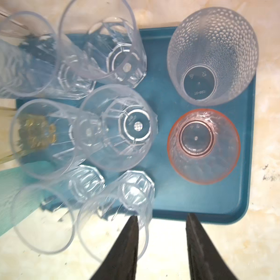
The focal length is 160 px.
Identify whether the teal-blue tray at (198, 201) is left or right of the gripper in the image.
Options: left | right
right

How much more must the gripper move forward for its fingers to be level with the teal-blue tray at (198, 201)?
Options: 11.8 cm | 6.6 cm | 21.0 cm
11.8 cm

